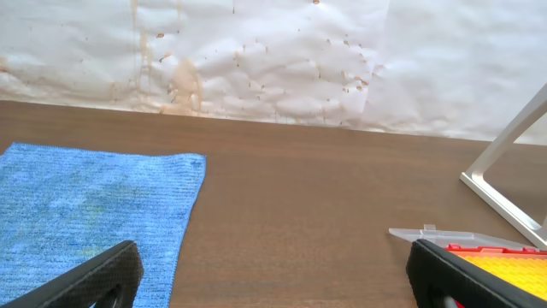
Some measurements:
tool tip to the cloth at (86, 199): 334 millimetres
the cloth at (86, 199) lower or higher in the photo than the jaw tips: higher
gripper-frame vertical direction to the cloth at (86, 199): down
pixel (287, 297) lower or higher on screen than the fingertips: lower
